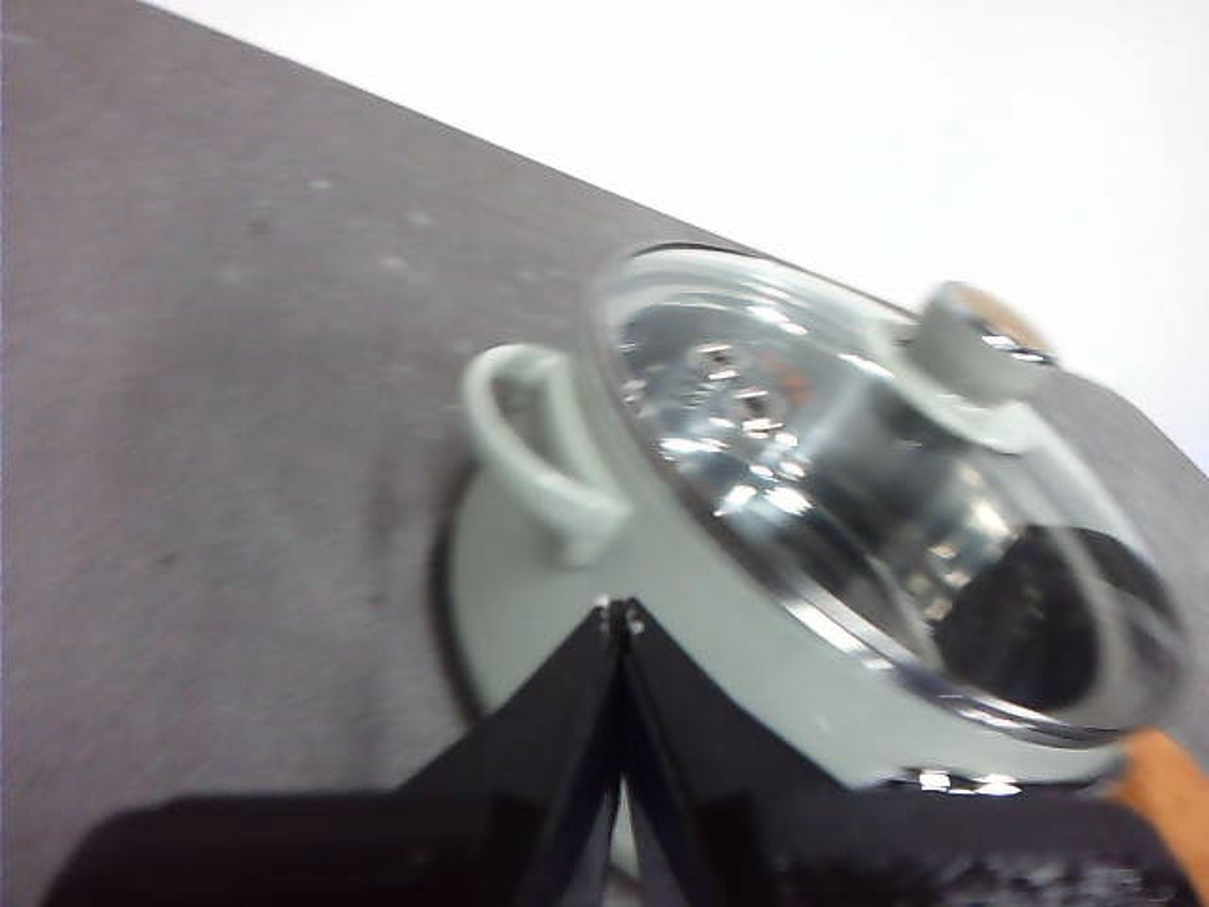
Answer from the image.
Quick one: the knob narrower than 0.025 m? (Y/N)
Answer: N
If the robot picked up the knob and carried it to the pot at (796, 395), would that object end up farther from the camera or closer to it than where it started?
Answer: farther
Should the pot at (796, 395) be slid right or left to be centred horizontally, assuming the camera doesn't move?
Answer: left
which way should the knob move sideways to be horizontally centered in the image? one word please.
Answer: left
